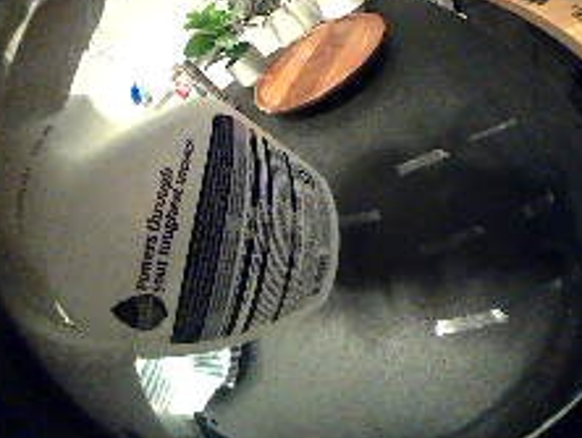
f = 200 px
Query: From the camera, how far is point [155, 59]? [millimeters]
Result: 524 mm
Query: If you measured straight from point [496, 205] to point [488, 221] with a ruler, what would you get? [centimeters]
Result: 1.4 cm
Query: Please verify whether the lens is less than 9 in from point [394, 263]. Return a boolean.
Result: True
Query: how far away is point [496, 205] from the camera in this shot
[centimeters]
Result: 10.3 cm
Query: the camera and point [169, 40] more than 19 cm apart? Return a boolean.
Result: True
